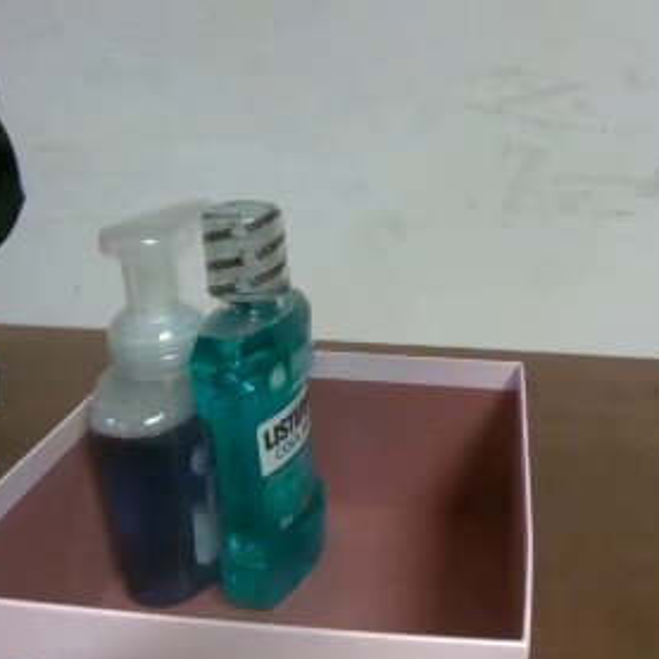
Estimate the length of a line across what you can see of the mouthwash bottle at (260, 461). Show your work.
Actual size ~ 18.0 cm
Edge pixels: (240, 202), (272, 607)
Size in the image = sqrt((272 - 240)**2 + (607 - 202)**2) = 406 px
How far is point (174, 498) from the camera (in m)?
0.330
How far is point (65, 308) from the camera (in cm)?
65.6
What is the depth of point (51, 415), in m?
0.523
